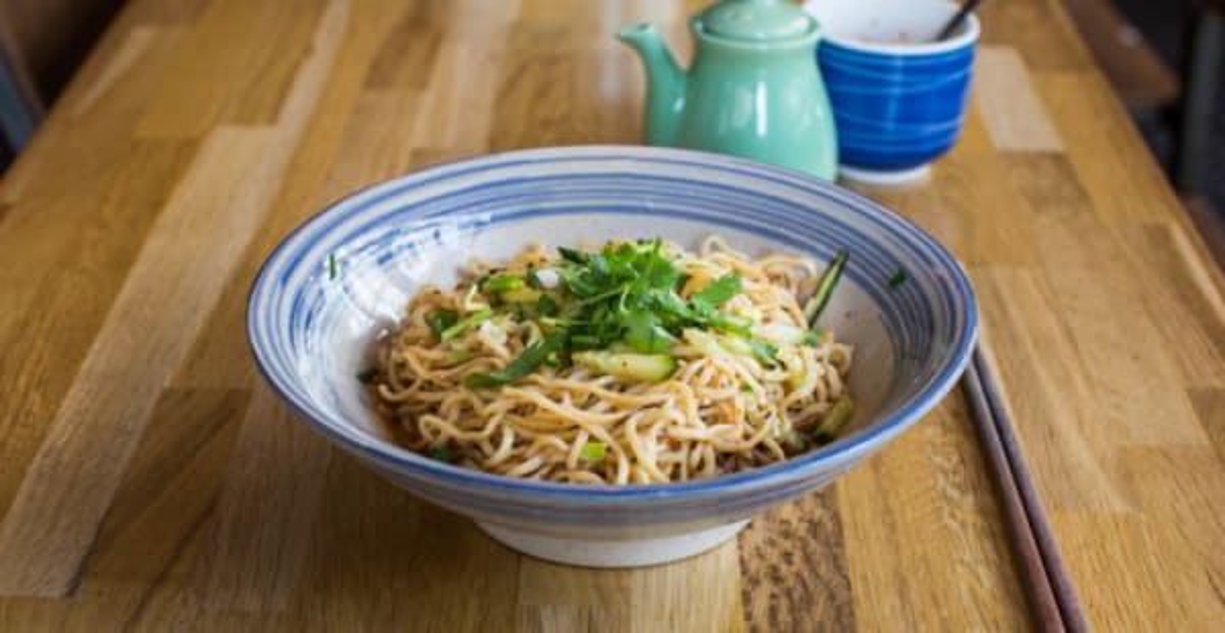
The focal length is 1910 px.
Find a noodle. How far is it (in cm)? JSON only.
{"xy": [607, 405], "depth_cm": 58.3}
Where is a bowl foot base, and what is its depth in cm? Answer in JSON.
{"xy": [613, 548], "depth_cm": 56.8}
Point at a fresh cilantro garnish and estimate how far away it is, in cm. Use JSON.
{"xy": [607, 309], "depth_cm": 59.2}
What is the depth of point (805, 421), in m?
0.61
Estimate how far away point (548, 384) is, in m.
0.59
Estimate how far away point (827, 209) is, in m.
0.64
